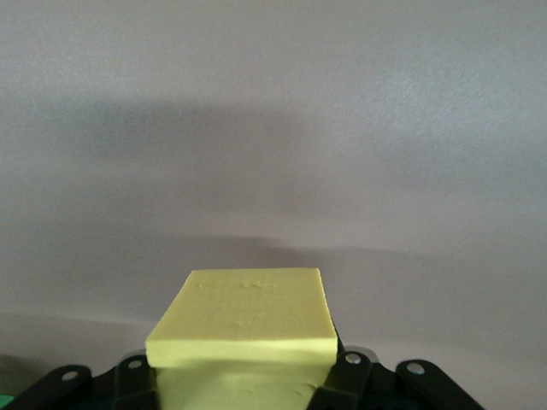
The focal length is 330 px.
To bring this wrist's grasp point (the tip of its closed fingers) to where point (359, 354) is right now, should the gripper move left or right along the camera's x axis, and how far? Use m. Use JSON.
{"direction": "right", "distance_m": 0.040}

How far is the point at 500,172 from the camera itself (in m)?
0.192

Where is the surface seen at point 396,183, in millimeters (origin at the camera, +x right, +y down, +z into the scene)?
(72, -14, 196)

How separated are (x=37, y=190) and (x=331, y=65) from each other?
0.640 feet

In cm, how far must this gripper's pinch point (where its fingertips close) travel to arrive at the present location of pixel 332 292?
7.1

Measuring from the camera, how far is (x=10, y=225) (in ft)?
0.699

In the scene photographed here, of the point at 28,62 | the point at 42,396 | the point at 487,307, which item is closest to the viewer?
the point at 42,396

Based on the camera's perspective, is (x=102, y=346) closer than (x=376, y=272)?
No

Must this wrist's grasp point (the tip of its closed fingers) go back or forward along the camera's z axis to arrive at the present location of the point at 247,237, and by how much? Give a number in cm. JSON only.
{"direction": "forward", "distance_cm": 4.6}

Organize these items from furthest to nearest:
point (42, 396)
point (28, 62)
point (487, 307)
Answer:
point (487, 307), point (28, 62), point (42, 396)

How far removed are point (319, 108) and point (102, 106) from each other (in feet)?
0.415

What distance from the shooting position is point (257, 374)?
0.338 ft

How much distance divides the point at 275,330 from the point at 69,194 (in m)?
0.171

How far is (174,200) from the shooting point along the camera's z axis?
205mm

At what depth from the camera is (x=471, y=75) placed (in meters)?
0.179

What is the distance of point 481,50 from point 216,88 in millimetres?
145

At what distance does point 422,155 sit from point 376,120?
0.034 meters

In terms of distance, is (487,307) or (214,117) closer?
(214,117)

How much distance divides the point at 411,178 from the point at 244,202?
0.101m

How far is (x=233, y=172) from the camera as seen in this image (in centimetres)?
19.9

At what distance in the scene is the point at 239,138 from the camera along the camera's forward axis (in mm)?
194

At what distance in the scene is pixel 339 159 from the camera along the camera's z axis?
19.4cm

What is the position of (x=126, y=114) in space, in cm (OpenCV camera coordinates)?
(-8.8, -5.4, 19.3)

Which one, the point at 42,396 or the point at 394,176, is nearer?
the point at 42,396

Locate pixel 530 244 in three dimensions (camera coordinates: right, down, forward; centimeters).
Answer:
(15.8, 2.4, 20.3)

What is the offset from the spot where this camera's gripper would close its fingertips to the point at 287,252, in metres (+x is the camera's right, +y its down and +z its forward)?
(0.018, -0.030, 0.047)

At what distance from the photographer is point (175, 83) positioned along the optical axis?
18.7cm
